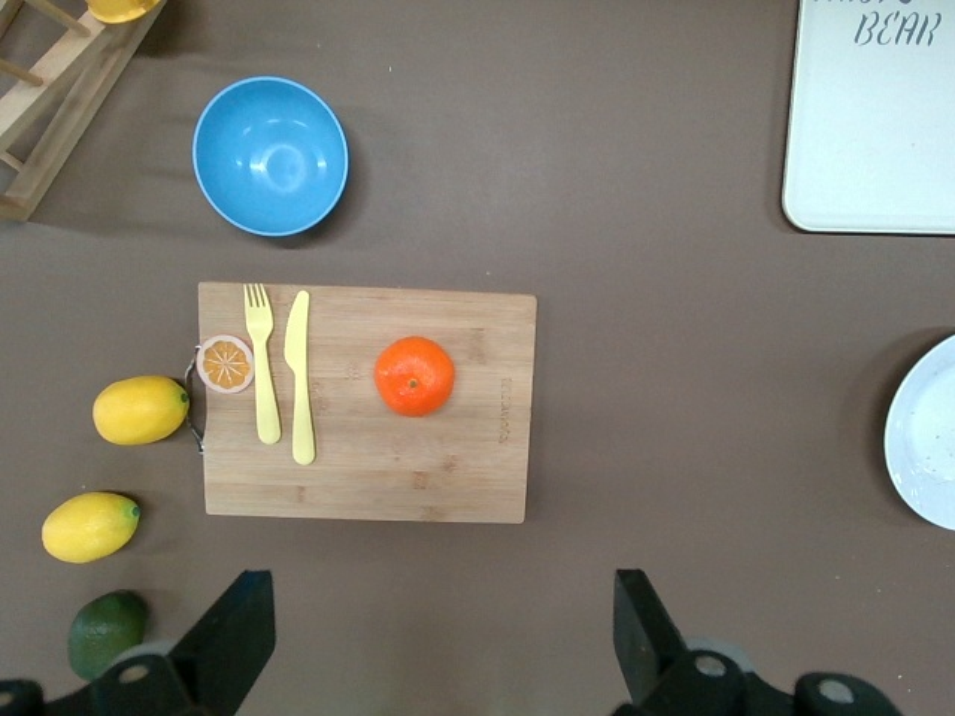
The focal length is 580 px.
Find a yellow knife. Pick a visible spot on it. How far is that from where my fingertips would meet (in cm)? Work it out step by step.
Where the fingertips would meet: at (446, 583), depth ~ 16.4 cm
Yellow knife: at (296, 331), depth ~ 56.4 cm
Ahead = object depth - fingertip depth = 56.4 - 16.4 = 40.0 cm
Right of the fingertips ~ -17.1 cm
Down from the fingertips ~ -9.4 cm
Distance = sqrt(ahead**2 + right**2 + down**2) = sqrt(40.0**2 + (-17.1)**2 + (-9.4)**2) = 44.5 cm
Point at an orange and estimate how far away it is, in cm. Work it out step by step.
Location: (412, 369)
Edge pixels: (393, 343), (437, 409)
Apparent size = sqrt((437 - 393)**2 + (409 - 343)**2) = 79 px
Actual size ~ 7.3 cm
Distance = focal length * actual size / apparent size = 580 * 7.3 / 79 = 53.6 cm
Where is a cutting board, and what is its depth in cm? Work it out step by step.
Location: (445, 466)
Edge pixels: (206, 398), (530, 409)
Apparent size = sqrt((530 - 206)**2 + (409 - 398)**2) = 324 px
Actual size ~ 32.3 cm
Distance = focal length * actual size / apparent size = 580 * 32.3 / 324 = 57.8 cm
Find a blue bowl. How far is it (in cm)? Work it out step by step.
Location: (270, 148)
Edge pixels: (270, 76), (270, 236)
Apparent size = 236 - 76 = 160 px
Actual size ~ 13.8 cm
Distance = focal length * actual size / apparent size = 580 * 13.8 / 160 = 50.0 cm
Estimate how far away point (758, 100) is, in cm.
56.6
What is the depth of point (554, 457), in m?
0.610
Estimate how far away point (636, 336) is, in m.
0.595
